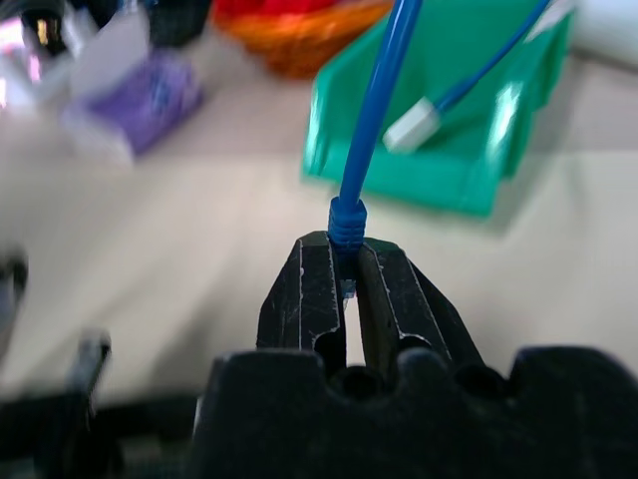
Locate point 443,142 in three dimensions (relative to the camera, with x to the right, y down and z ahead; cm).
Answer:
(8.5, -6.4, 25.7)

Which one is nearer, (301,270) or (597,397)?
(597,397)

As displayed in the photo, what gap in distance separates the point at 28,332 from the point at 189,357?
0.354ft

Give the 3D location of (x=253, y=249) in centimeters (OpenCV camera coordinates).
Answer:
(-3.8, 0.7, 25.1)

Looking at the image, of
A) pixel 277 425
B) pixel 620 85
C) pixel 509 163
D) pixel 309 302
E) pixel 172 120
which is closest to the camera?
pixel 277 425

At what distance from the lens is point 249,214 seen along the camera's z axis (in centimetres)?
27.4

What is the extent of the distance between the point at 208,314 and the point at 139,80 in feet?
0.881

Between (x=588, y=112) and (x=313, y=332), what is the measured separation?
0.904 feet

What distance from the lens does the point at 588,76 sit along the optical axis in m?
0.269

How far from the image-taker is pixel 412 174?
21.5 centimetres

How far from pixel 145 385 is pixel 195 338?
0.108 ft

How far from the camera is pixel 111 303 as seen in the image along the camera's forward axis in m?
0.236

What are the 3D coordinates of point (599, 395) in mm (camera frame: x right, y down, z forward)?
(38, 21, 52)

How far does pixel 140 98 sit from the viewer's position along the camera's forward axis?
363mm

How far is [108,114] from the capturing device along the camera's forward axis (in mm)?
345

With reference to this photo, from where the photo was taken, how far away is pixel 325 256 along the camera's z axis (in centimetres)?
8.5

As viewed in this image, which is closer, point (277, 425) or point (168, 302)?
point (277, 425)

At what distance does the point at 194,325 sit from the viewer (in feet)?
0.716

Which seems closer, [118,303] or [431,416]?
[431,416]

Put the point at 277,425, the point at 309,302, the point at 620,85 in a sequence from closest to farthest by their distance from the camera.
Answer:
the point at 277,425 < the point at 309,302 < the point at 620,85

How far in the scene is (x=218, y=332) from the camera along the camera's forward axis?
0.212m

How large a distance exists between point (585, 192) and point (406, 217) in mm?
97
